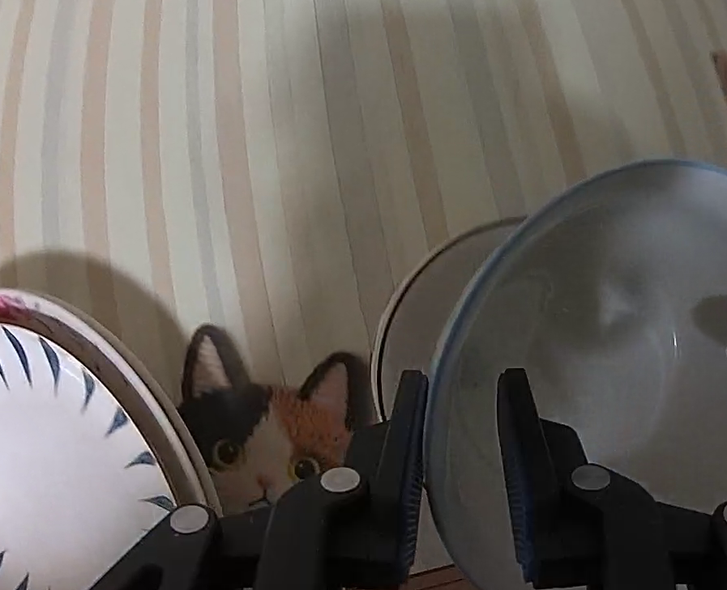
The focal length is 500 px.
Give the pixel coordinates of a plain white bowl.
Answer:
[424, 295]

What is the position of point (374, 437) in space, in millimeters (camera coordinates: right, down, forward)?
(2, 28, 96)

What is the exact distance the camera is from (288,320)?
25.3cm

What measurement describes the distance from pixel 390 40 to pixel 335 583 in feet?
0.884

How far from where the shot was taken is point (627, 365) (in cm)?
14.7

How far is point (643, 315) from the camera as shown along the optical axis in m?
0.143

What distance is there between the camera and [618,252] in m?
0.136

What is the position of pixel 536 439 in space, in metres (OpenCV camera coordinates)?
(0.032, 0.028, 0.087)

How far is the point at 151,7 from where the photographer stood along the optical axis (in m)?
0.253

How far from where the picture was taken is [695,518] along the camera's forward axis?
0.064 meters

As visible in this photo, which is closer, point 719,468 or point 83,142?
point 719,468

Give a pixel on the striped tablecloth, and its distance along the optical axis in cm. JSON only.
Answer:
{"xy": [294, 69], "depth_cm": 25.6}

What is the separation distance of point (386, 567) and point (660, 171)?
0.386 feet

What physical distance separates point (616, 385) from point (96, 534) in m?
0.257

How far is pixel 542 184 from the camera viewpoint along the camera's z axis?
26.1cm

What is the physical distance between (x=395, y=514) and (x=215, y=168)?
220mm

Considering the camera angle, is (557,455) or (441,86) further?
(441,86)

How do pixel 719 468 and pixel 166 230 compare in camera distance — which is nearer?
pixel 719 468

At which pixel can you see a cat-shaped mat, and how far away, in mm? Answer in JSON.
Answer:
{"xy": [262, 433], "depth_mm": 248}

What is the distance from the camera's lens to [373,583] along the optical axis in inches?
2.85
